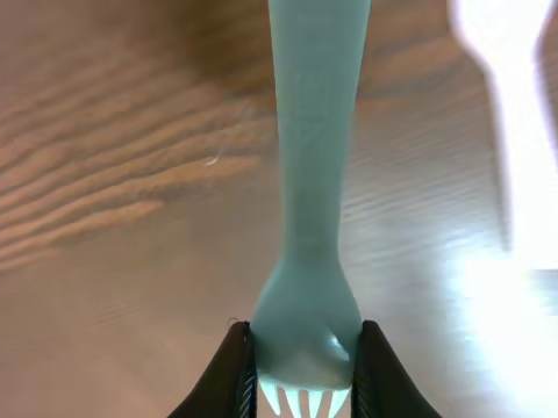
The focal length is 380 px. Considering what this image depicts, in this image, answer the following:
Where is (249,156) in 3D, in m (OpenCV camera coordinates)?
(-0.015, -0.027, 0.196)

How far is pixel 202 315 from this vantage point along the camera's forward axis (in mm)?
233

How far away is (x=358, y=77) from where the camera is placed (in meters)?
0.166

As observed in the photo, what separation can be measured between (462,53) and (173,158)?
0.149 meters

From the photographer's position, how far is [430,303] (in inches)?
8.10

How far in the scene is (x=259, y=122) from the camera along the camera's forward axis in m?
0.189

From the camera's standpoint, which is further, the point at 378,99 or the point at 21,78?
the point at 21,78

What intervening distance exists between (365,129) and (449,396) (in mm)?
171

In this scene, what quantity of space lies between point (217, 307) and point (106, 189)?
0.305ft

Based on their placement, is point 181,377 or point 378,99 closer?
point 378,99

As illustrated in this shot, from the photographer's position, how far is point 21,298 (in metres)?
0.254

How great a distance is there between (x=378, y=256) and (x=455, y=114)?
0.081m

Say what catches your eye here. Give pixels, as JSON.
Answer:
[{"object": "pale teal plastic fork", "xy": [315, 174]}]

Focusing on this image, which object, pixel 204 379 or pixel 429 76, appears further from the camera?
pixel 429 76

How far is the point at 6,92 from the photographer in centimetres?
20.8

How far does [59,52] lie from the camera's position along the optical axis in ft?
0.642

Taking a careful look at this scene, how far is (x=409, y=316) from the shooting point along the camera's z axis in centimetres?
21.0

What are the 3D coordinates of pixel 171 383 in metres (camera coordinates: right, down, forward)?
(-0.072, 0.118, 0.256)
